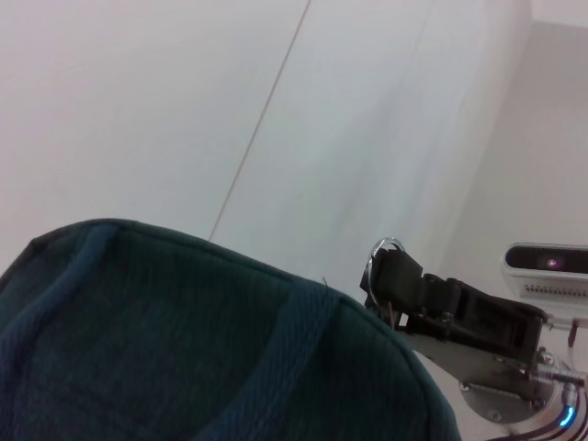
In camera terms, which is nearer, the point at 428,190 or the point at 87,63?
the point at 87,63

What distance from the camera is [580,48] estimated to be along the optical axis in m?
1.707

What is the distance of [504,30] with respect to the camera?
1.475m

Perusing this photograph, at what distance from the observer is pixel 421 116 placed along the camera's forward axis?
3.819 feet

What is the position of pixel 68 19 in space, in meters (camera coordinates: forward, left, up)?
(0.452, 0.175, 0.163)

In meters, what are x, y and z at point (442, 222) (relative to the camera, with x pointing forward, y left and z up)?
(1.549, -0.426, 0.001)

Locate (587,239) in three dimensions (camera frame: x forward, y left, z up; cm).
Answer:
(157.5, -83.4, -4.5)

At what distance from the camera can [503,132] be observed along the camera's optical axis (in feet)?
5.652

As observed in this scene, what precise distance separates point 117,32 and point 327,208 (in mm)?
508

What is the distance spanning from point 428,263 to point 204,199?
1.039 metres

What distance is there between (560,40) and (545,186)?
469mm

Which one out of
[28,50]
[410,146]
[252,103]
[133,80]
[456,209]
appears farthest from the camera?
[456,209]

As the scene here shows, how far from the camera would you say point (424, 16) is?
3.353 feet

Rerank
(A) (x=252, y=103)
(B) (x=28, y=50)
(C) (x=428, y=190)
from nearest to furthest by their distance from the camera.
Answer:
(B) (x=28, y=50) → (A) (x=252, y=103) → (C) (x=428, y=190)

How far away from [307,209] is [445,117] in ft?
1.897

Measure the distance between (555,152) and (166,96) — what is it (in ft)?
4.681

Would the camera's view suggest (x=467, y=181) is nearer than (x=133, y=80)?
No

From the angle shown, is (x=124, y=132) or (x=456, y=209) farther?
(x=456, y=209)

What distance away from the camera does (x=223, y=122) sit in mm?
646

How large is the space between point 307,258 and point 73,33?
0.554 metres

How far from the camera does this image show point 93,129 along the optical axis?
502mm

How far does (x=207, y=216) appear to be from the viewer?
671 millimetres

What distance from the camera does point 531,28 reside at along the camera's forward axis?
1.747 meters
